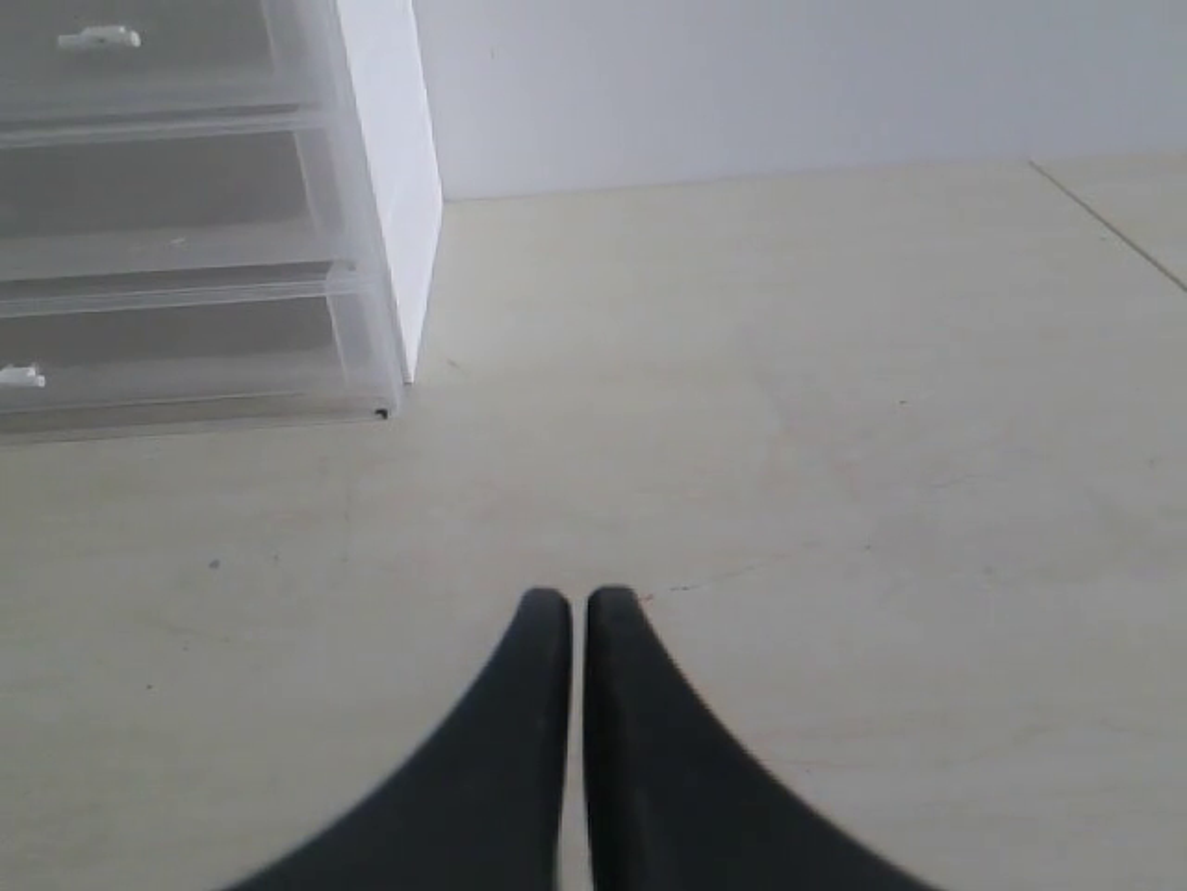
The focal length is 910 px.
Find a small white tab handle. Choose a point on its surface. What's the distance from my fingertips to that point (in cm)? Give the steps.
Where the fingertips would meet: at (586, 650), depth ≈ 12.0 cm
Small white tab handle: at (97, 38), depth ≈ 35.5 cm
Forward = object depth - fingertip depth = 35.5 - 12.0 = 23.5 cm
Right of the fingertips ≈ -18.9 cm
Down from the fingertips ≈ -17.4 cm
Distance = √(forward² + right² + down²) = √(23.5² + (-18.9)² + (-17.4)²) = 34.8 cm
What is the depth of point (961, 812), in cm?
27.0
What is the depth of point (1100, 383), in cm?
43.7
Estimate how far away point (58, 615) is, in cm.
35.7
